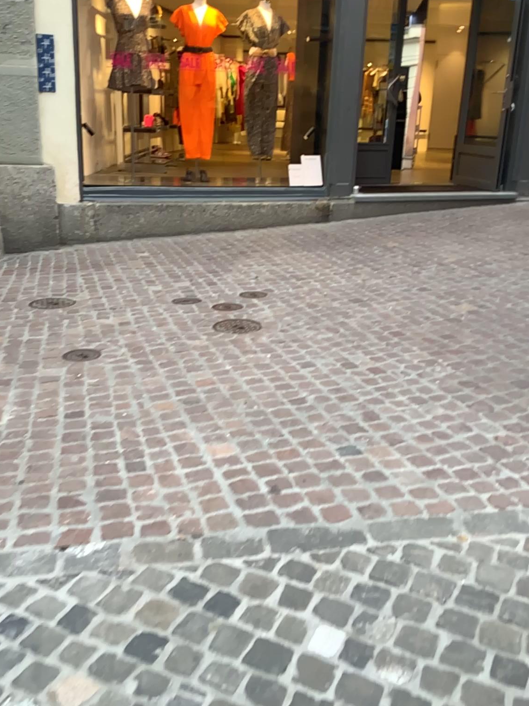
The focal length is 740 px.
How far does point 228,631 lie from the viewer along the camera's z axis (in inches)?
73.6

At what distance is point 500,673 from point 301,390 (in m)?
1.76

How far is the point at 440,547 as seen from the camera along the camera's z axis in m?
2.19

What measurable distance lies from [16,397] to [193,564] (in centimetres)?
158

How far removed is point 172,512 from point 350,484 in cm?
62

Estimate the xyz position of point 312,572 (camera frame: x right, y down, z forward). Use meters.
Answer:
(0.13, 0.62, 2.08)

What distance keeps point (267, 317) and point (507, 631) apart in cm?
283

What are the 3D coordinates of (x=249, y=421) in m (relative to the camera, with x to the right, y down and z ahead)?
(-0.06, 0.28, 3.05)

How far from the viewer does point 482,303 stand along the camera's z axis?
4.65m

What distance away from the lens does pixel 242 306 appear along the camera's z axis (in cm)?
472

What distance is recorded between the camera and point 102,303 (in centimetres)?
490

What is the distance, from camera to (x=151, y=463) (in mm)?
2706

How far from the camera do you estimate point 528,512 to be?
2.37m

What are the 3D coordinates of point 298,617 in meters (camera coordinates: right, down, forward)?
(0.09, 0.68, 1.91)

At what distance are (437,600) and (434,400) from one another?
135 centimetres

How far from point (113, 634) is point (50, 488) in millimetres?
801

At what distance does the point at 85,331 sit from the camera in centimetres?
431

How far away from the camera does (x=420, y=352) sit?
3816 mm
